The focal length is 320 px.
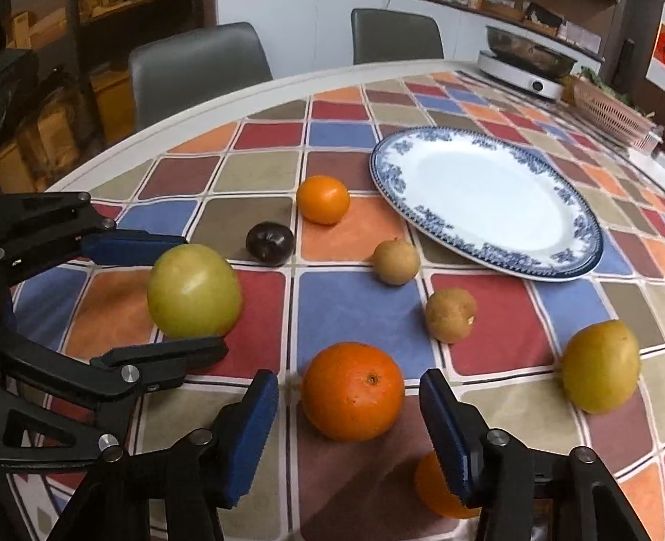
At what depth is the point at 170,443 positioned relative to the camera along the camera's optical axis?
117 mm

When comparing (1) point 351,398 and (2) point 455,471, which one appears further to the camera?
(1) point 351,398

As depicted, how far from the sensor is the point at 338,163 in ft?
0.886

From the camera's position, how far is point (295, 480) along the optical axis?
0.110 metres

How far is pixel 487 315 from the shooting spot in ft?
0.548

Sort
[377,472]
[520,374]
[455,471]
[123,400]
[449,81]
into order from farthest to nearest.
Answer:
[449,81], [520,374], [377,472], [123,400], [455,471]

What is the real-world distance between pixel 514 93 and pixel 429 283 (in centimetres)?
67.8

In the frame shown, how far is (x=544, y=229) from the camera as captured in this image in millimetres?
219

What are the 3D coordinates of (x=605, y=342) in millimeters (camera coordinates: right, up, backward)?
(130, -32, -107)

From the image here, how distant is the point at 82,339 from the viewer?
5.84 inches

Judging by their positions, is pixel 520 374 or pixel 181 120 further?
pixel 181 120

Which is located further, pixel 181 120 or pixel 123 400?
pixel 181 120

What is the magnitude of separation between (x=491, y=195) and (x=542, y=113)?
0.465 m

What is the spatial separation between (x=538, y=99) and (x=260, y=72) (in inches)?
28.73

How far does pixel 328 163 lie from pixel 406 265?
147 mm

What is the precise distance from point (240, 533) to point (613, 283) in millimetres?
306

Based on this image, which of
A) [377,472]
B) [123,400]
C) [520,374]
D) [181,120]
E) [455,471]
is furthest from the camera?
[181,120]

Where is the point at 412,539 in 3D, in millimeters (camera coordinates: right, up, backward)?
(31, -109, -92)

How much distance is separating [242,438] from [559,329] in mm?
187

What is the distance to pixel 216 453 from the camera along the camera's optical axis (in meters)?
0.068

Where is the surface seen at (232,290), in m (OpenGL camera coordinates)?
(-0.047, -0.009, -0.143)

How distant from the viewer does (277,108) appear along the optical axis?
36.6 cm

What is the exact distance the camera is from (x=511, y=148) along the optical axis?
11.75 inches
